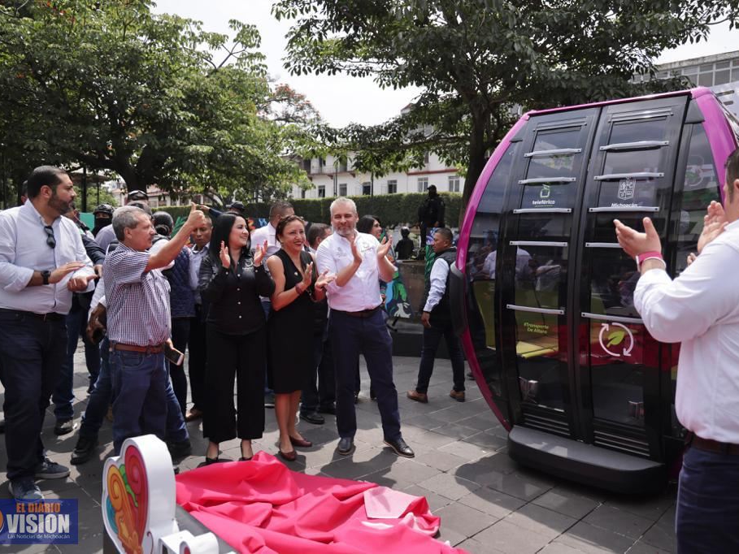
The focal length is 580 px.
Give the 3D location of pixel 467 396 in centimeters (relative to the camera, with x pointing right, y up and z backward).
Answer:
(110, -134, -651)

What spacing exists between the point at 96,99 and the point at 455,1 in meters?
11.5

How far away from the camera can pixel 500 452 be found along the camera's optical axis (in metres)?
4.73

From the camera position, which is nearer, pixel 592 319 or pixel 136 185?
pixel 592 319

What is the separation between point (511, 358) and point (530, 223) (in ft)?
3.24

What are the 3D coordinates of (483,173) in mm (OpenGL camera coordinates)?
(889, 809, -4523)

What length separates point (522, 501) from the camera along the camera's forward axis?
3.85m

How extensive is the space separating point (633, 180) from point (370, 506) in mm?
2608

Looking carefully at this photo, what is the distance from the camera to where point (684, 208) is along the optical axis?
3.46 meters

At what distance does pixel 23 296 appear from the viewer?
3730 mm

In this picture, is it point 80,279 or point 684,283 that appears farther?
point 80,279

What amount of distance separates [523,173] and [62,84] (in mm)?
14826

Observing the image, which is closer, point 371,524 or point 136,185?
point 371,524

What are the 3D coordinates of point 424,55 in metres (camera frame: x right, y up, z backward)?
(0.87, 3.48, -9.11)

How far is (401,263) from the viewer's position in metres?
9.79

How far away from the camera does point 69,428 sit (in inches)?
201

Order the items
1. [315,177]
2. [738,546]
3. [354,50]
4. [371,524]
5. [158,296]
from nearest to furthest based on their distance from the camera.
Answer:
[738,546] → [371,524] → [158,296] → [354,50] → [315,177]

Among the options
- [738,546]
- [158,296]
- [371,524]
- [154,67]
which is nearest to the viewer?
[738,546]

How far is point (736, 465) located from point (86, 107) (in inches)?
684

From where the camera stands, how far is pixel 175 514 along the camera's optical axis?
7.37ft

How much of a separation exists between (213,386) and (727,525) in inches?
131

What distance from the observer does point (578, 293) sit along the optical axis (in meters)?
3.81

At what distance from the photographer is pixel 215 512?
11.1ft
